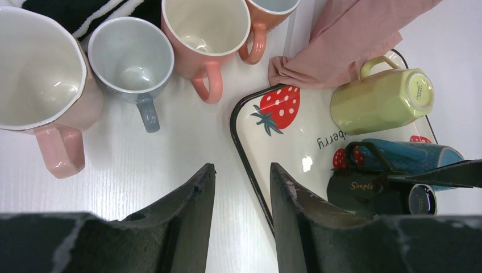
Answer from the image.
Which way does the pink mug located at (x=50, y=94) travel if it's shoved outward, away from the photo's middle, left or right?
left
In the camera view, does sliding the grey-blue mug located at (x=129, y=50) away from the pink mug located at (x=50, y=94) mean moving it left or right?
right
If only the left half of the picture were blacked out, would the grey-blue mug located at (x=129, y=50) be mostly blacked out too?
yes
